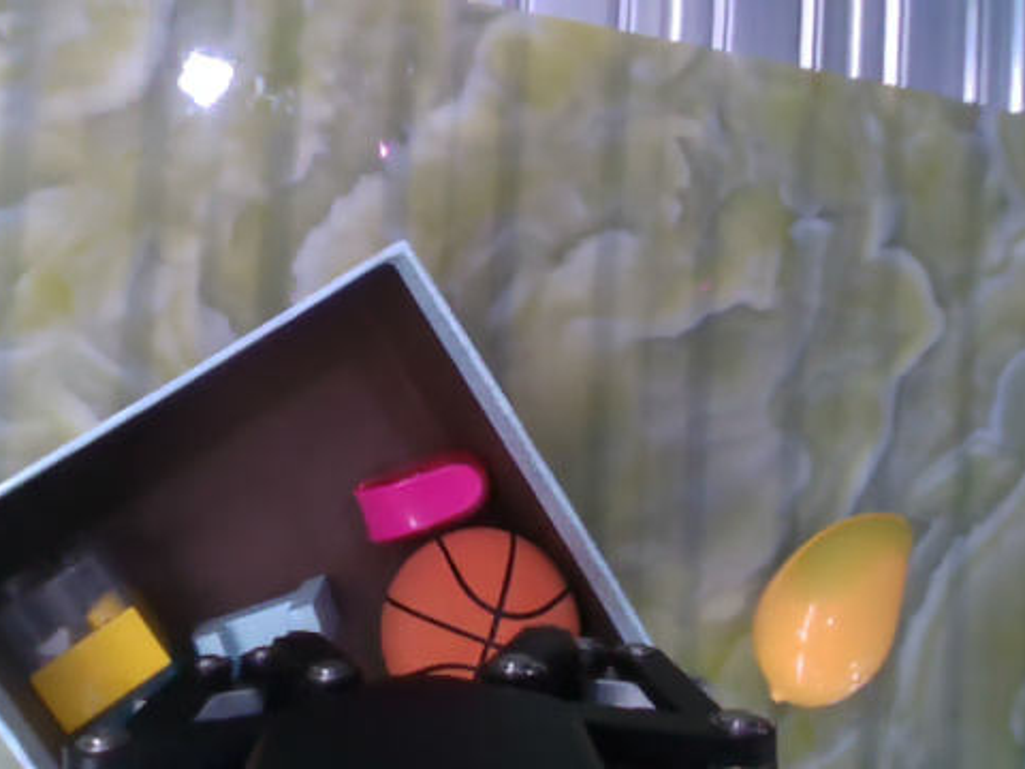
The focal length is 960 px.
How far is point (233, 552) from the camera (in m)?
0.30
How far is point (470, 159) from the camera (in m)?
0.33
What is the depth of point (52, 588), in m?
0.26
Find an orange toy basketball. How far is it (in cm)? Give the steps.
Location: (479, 586)
Opposite edges: (383, 636), (555, 566)
Span in pixels = √((555 − 383)² + (636 − 566)²) = 186 px
Physical span ≈ 5.3 cm
Depth = focal length × physical span / span in pixels = 960 × 5.3 / 186 = 27.4 cm
